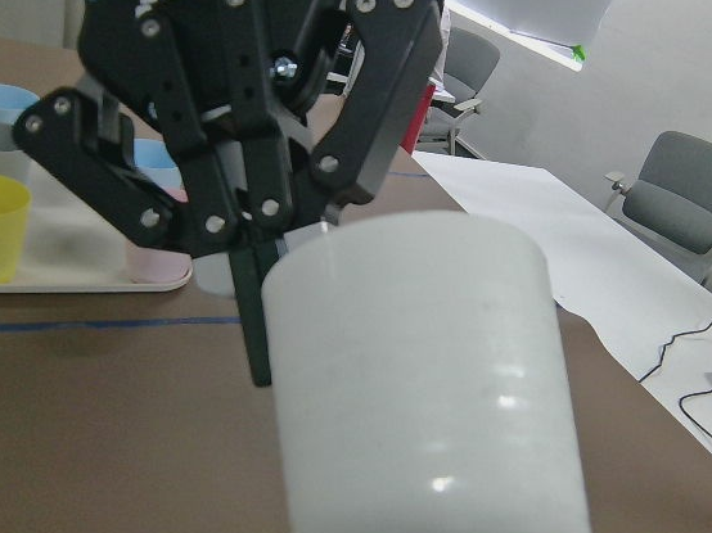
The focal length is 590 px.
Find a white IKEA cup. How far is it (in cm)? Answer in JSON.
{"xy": [422, 384], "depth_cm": 12.1}
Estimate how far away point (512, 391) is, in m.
0.13
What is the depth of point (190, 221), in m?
0.18
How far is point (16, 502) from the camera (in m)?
0.38
